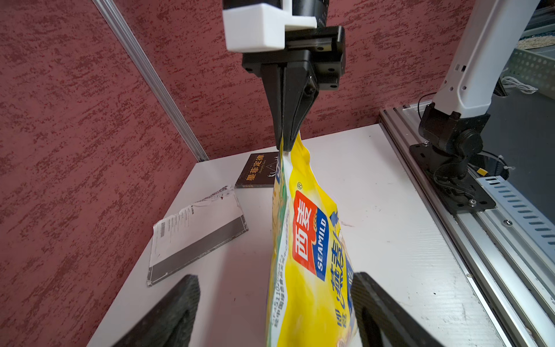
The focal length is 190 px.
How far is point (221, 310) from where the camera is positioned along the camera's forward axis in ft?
1.212

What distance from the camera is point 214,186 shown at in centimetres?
66.2

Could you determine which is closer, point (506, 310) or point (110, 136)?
point (506, 310)

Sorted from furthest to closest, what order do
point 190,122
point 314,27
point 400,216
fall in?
1. point 190,122
2. point 400,216
3. point 314,27

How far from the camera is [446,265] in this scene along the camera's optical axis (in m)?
0.314

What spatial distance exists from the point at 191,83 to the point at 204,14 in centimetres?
20.5

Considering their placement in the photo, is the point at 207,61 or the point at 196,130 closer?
the point at 207,61

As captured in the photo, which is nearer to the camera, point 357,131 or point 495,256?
point 495,256

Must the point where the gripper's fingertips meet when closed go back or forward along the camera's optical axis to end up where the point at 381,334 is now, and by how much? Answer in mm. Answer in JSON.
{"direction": "back", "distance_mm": 20}

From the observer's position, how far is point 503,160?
40.1 centimetres

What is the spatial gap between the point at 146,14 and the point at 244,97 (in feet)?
1.149

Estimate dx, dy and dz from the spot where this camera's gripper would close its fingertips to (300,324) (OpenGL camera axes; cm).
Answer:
(1.9, -5.9, -5.5)

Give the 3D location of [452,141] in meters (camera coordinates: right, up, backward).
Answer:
(0.304, 0.049, -0.334)

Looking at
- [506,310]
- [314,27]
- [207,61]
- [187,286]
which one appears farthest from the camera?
[207,61]

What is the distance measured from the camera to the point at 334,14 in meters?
0.528

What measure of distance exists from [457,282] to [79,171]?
0.760m

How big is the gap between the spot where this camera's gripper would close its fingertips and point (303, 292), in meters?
0.081

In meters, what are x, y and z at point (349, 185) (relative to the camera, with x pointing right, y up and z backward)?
(0.185, -0.032, -0.489)

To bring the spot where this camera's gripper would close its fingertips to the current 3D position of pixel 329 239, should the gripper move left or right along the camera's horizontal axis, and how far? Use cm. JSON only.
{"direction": "right", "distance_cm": 6.3}

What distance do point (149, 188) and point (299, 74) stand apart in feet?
2.026

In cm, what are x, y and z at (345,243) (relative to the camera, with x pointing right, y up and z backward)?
(14.0, -13.4, -38.9)

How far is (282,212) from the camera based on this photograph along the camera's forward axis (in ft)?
0.591

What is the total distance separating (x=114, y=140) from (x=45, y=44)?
21.9 cm

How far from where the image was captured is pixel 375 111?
0.677 m

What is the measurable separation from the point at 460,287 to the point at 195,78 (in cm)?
81.7

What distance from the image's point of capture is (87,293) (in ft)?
1.408

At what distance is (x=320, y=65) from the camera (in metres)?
0.200
